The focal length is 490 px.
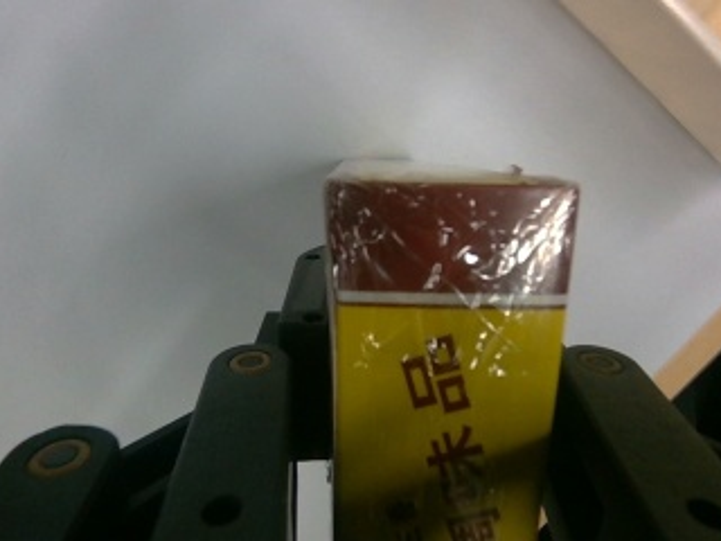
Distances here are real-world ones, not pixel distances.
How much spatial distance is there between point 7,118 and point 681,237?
9.31 inches

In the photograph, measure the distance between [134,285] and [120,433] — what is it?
0.200 ft

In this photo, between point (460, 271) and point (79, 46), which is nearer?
point (460, 271)

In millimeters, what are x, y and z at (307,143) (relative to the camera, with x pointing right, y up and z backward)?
(-18, 42, -162)

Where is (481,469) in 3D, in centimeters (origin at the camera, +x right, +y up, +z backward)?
(1.6, -2.7, -6.6)

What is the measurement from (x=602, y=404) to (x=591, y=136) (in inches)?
5.18

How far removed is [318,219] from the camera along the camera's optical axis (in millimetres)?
170

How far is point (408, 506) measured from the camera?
2.63 inches

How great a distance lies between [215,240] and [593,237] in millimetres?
136

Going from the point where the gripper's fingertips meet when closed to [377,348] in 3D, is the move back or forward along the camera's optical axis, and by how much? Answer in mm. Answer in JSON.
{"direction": "back", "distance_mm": 51}

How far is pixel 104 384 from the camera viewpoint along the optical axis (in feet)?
0.587

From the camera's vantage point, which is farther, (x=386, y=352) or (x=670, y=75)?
(x=670, y=75)

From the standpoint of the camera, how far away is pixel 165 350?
0.583ft

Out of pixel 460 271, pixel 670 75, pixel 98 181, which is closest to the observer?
pixel 460 271

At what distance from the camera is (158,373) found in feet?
0.590

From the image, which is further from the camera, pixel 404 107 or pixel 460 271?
pixel 404 107

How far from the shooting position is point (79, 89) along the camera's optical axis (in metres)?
0.151

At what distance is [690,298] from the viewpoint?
192 millimetres

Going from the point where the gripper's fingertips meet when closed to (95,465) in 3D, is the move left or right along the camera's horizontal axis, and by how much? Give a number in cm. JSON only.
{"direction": "left", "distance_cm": 3.9}

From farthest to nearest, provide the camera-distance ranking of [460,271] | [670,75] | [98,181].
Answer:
[98,181]
[670,75]
[460,271]

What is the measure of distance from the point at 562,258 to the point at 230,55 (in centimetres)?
13.1

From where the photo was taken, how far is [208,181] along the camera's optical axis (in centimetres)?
16.2

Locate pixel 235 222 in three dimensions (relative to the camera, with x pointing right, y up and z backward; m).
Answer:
(-0.043, 0.017, -0.167)

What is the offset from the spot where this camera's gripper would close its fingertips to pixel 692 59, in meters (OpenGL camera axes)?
(0.074, 0.059, -0.007)

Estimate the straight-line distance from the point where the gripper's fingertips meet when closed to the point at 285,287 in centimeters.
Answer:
7.1

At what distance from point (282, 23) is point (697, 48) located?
11.2cm

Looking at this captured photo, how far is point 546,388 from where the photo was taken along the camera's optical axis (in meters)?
0.064
